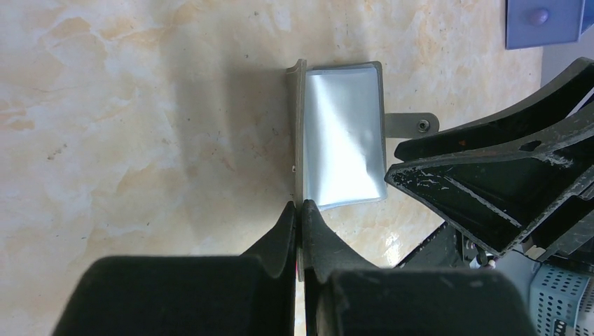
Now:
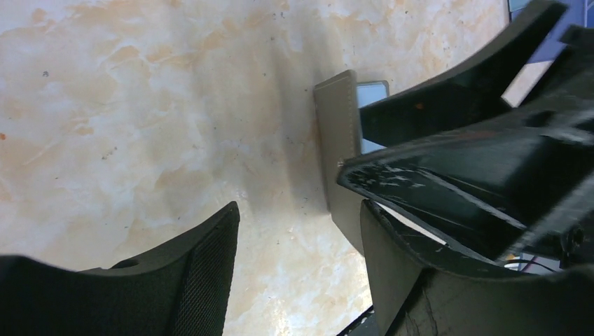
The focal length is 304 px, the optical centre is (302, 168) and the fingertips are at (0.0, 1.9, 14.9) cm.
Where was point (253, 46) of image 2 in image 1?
[234, 22]
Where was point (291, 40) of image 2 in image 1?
[278, 16]
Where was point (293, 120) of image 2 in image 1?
[279, 108]
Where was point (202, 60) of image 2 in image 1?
[172, 38]
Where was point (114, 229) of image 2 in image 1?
[68, 241]
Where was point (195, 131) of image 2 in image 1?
[164, 124]
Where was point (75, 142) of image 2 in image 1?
[10, 139]
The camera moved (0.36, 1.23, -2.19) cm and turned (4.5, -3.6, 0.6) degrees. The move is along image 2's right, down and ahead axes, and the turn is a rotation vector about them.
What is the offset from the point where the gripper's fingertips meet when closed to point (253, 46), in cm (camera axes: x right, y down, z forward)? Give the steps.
In image 1: (234, 22)
Lens distortion: small
Without the rotation = (234, 22) rotated by (-4.5, 3.6, -0.6) degrees = (254, 52)
Disparity in y = 52 − 46 = 6 px, too small to triangulate
Depth by eye ≈ 20.1 cm
Right of the camera = (x − centre x) × depth ÷ focal length = (253 − 302) × 20.1 ÷ 304 = -3.2 cm
Down from the camera = (y − centre y) × depth ÷ focal length = (46 − 168) × 20.1 ÷ 304 = -8.1 cm
Offset = (right, down, depth) − fingertips = (-3.2, -8.1, 20.1) − (0.0, 1.9, 14.9) = (-3.2, -10.0, 5.2) cm
Would closing now pinch that exact spot? no
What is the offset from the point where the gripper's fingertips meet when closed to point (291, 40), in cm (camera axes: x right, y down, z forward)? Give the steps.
In image 1: (278, 16)
Lens distortion: small
Without the rotation = (278, 16) rotated by (-4.5, 3.6, -0.6) degrees = (296, 45)
Disparity in x = 296 − 291 = 5 px, too small to triangulate
Depth by eye ≈ 21.8 cm
Right of the camera = (x − centre x) × depth ÷ focal length = (291 − 302) × 21.8 ÷ 304 = -0.8 cm
Down from the camera = (y − centre y) × depth ÷ focal length = (40 − 168) × 21.8 ÷ 304 = -9.2 cm
Offset = (right, down, depth) − fingertips = (-0.8, -9.2, 21.8) − (0.0, 1.9, 14.9) = (-0.8, -11.1, 6.9) cm
Would closing now pinch that exact spot? no
